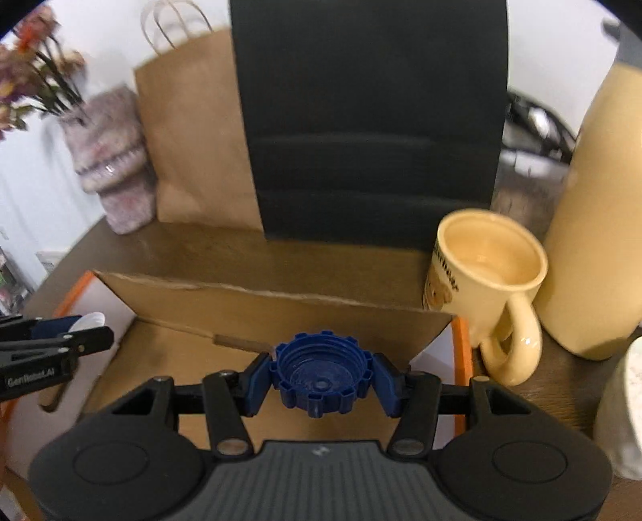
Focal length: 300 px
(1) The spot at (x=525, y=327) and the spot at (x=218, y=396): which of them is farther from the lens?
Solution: The spot at (x=525, y=327) is the farther one.
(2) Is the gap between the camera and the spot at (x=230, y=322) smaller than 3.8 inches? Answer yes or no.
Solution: no
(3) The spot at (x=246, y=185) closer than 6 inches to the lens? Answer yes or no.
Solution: no
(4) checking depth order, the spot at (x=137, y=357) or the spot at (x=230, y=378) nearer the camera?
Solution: That's the spot at (x=230, y=378).
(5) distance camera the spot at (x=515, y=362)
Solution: Looks like 6.5 inches.
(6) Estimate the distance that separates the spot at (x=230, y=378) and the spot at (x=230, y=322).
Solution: The distance is about 5.6 inches.
